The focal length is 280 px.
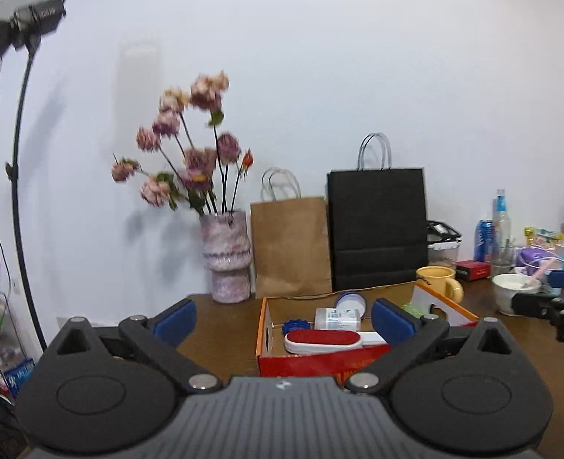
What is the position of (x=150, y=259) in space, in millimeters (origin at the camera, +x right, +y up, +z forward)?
(-431, -96, 829)

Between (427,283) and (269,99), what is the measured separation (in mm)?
649

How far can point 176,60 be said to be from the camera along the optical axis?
74.8cm

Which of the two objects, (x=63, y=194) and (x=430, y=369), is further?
(x=63, y=194)

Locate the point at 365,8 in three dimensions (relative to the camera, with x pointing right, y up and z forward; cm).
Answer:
(27.9, 75.2, 67.8)

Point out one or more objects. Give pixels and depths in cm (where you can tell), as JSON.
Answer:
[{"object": "white bottle", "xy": [338, 319], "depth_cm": 46.4}, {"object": "light stand", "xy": [16, 148]}, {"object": "black paper bag", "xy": [376, 227], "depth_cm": 65.4}, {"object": "brown paper bag", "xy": [290, 245], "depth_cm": 71.9}, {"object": "blue lid", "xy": [296, 325], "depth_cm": 49.8}, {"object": "red lint brush", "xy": [323, 338], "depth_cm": 42.8}]

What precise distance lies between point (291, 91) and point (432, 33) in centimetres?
57.6

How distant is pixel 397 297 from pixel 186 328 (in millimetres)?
515

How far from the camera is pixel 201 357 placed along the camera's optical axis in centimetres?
43.4

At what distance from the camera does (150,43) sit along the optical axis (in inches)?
29.34

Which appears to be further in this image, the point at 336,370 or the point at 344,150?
the point at 344,150

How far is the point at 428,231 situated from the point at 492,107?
0.551 meters

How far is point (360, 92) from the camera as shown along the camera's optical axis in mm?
720

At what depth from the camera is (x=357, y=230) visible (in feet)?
2.169

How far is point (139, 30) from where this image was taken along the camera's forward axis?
74.0 cm

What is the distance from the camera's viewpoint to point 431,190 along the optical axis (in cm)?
73.6

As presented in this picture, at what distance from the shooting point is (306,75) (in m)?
0.727

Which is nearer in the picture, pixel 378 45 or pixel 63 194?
pixel 378 45
